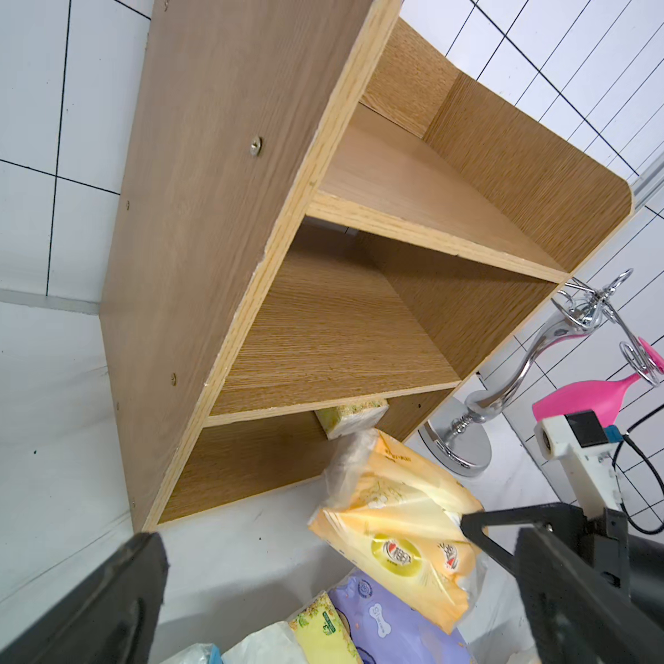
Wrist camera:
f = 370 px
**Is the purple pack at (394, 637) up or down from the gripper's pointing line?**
Down

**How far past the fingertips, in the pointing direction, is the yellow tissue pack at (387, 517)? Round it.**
Roughly 0.12 m

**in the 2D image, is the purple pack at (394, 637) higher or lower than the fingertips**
Lower

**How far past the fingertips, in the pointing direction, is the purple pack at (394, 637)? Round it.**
Roughly 0.11 m

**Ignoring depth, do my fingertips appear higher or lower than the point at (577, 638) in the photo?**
Higher

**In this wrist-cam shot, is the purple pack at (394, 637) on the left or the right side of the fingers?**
Right

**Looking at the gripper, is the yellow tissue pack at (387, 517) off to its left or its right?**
Right

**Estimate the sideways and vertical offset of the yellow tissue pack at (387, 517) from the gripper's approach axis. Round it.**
Right: 0.04 m and down: 0.14 m

